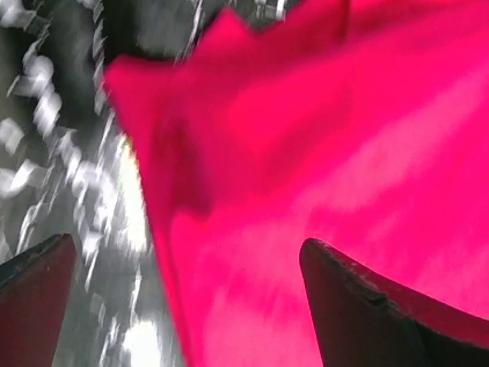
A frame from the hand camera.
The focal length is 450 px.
Question: Would lining up on the cloth @ [365, 126] mean heading right? Return a boolean.
Answer: true

Question: How much more forward travel do the fingers need to be level with the cloth @ [365, 126] in centimetres? Reply in plain English.
Answer: 7.8 cm or so.

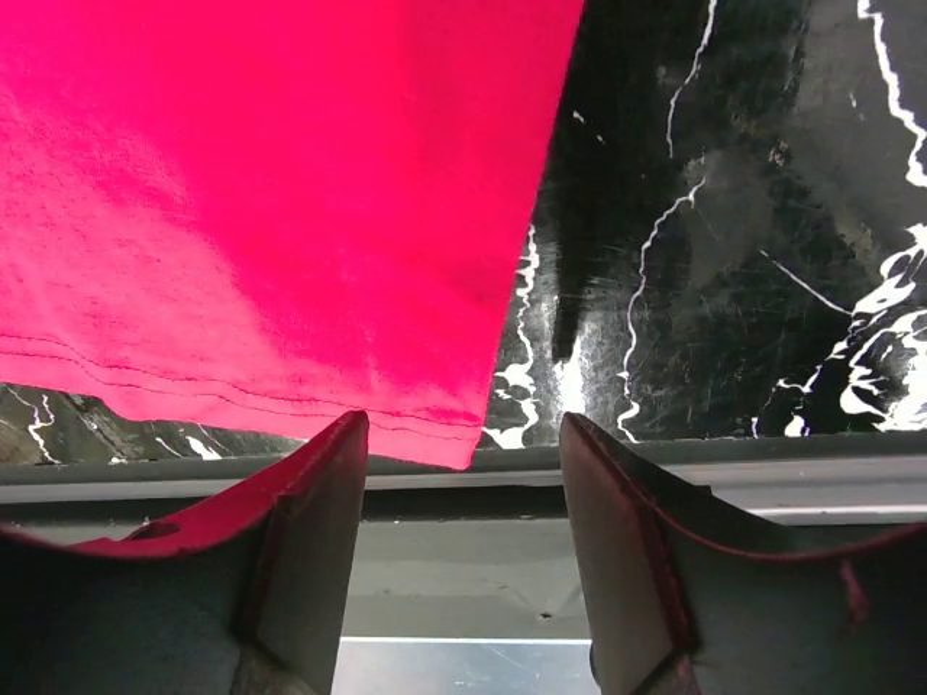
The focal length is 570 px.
Question: Would lining up on the cloth @ [265, 201] mean heading right? Return a boolean.
Answer: false

Question: How much more forward travel do the fingers need to be level with the cloth @ [265, 201] in centimetres? Reply in plain English.
Answer: 2.2 cm or so.

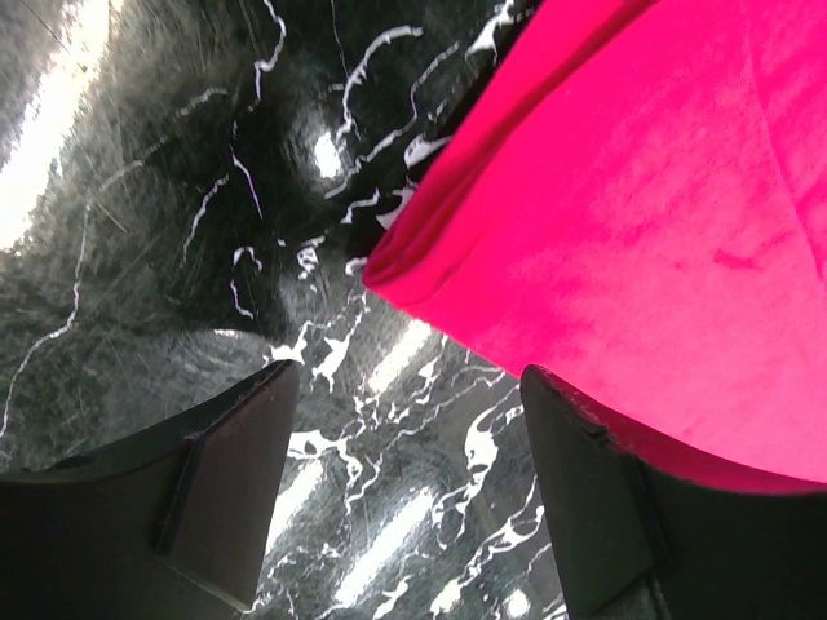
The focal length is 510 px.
Question: Would lining up on the cloth @ [615, 226] mean heading right? Return a boolean.
Answer: true

Question: How much more forward travel do the fingers need to be level with the cloth @ [615, 226] in centimetres? Reply in plain English.
Answer: 5.4 cm or so.

